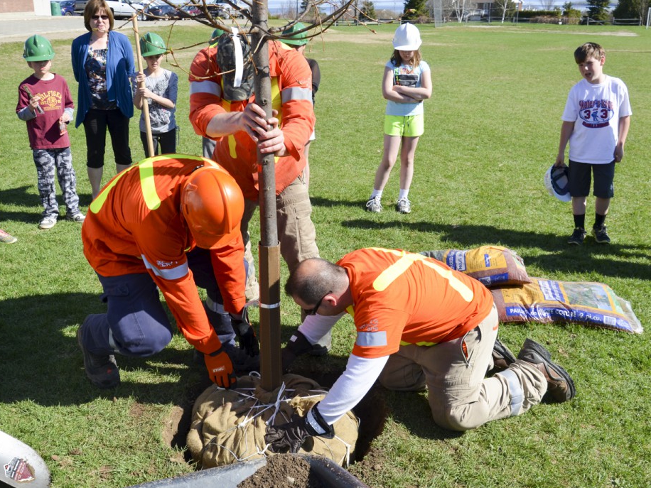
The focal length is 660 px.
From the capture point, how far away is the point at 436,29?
158 feet

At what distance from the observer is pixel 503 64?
23.4 m

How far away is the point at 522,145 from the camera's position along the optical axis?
10.8 m

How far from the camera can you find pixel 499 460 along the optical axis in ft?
11.3

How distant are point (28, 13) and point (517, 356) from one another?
163 feet

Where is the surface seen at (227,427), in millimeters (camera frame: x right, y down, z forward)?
(-514, 965, 3444)

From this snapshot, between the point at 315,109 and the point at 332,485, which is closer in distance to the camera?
the point at 332,485

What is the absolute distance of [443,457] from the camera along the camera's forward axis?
346cm

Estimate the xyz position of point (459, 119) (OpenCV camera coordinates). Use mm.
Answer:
(2653, -2461, 13055)

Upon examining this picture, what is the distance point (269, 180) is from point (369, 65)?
20.4 metres

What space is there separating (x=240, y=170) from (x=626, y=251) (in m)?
4.22

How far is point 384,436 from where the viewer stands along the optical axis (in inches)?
142

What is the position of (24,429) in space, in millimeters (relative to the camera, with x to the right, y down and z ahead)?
(-1653, 1019, 3598)

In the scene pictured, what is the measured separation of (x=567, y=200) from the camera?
6.44 m

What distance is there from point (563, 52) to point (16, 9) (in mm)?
36288

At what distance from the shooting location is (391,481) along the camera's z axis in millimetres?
3276

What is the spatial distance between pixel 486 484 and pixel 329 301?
1.23m

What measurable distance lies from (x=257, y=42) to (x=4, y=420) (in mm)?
2520

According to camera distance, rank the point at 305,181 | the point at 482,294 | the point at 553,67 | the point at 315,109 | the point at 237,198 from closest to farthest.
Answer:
the point at 237,198 → the point at 482,294 → the point at 305,181 → the point at 315,109 → the point at 553,67

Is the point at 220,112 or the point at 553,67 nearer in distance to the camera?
the point at 220,112

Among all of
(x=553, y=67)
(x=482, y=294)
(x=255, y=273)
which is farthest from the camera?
(x=553, y=67)

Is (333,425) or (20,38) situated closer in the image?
(333,425)

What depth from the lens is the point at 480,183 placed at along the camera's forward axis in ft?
28.1
